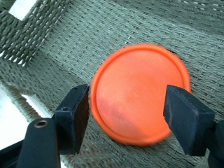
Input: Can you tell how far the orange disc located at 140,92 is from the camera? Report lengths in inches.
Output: I'd say 8.7 inches.
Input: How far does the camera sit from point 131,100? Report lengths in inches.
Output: I'd say 8.8 inches.
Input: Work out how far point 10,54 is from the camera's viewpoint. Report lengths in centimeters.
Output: Roughly 31.1 centimeters.
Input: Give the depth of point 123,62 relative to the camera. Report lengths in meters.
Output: Maybe 0.242 meters.
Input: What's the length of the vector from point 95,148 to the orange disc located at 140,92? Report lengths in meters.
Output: Best guess: 0.097 meters.
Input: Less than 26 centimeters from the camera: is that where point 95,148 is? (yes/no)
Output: Yes.
